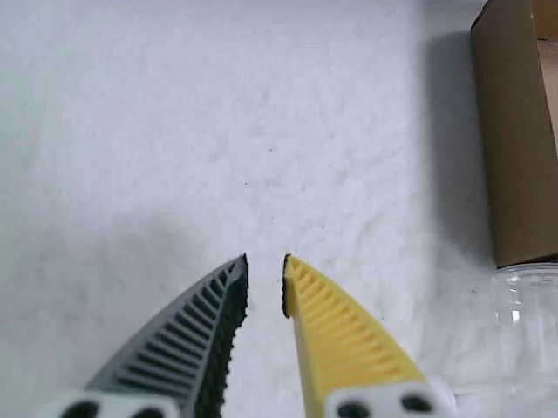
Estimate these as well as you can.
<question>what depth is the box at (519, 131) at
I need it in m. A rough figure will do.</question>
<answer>0.20 metres</answer>
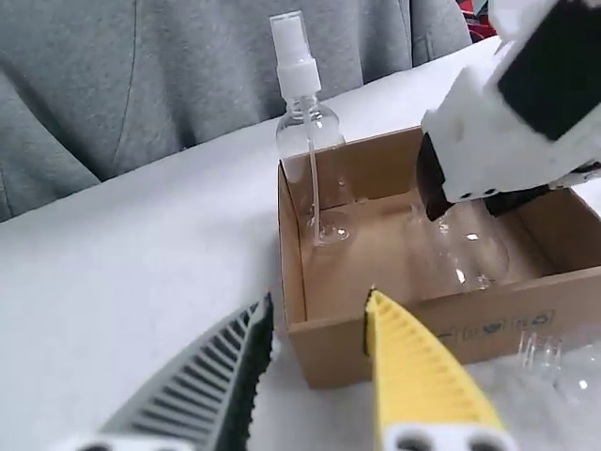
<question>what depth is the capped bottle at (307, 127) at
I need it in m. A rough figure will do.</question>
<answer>0.25 metres</answer>
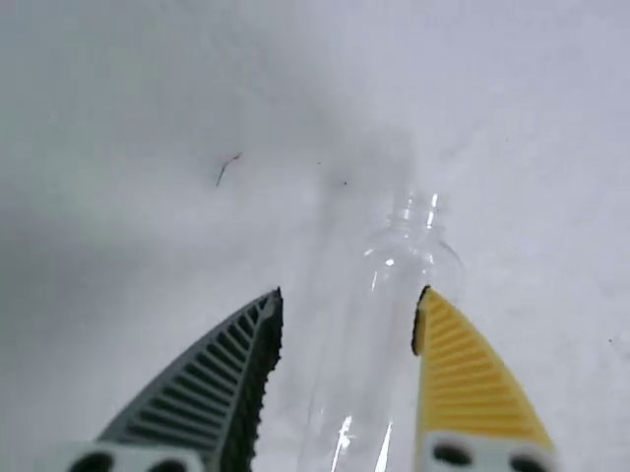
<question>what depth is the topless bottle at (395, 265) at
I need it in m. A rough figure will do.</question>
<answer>0.19 metres</answer>
